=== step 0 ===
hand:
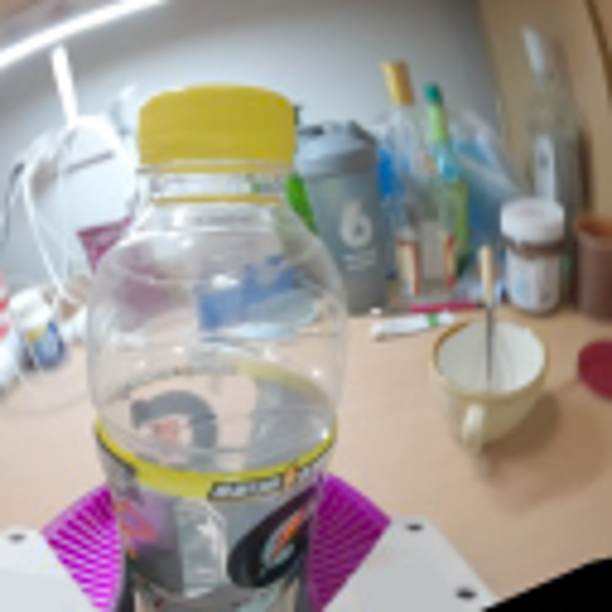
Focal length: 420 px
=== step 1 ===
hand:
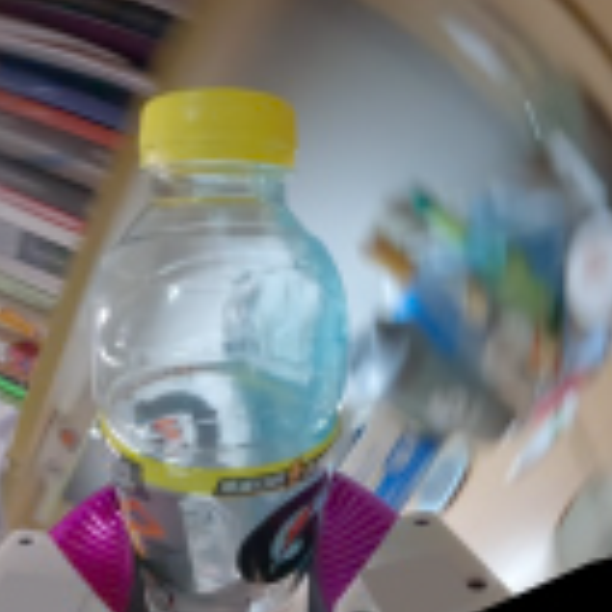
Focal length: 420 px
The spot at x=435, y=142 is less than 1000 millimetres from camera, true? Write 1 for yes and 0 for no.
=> 1
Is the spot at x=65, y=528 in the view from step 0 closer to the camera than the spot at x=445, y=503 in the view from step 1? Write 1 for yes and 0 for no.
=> 1
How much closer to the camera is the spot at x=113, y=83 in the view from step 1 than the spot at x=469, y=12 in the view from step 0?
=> 372 millimetres
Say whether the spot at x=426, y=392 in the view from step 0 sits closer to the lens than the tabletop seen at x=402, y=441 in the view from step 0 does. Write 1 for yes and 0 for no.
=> 0
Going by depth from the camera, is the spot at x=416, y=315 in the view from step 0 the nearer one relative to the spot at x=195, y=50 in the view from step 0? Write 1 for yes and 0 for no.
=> 1
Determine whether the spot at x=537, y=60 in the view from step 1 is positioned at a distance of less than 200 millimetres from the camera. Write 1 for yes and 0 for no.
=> 0
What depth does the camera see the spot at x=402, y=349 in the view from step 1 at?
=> 393 millimetres
